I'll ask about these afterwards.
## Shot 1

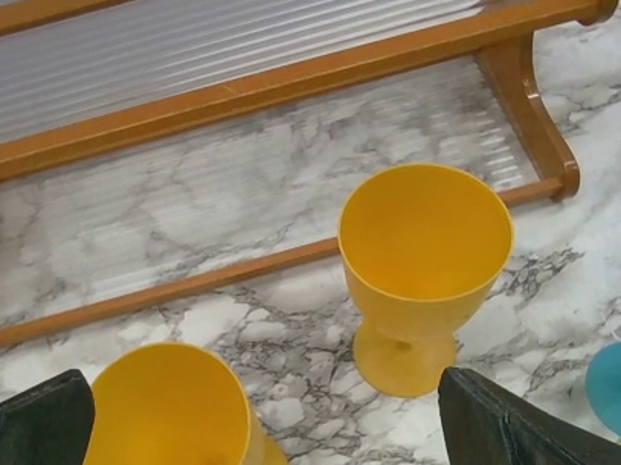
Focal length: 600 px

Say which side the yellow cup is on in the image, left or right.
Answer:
left
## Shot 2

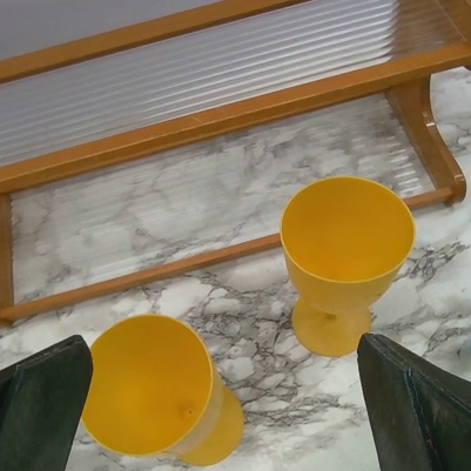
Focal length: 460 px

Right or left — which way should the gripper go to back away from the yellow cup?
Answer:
right
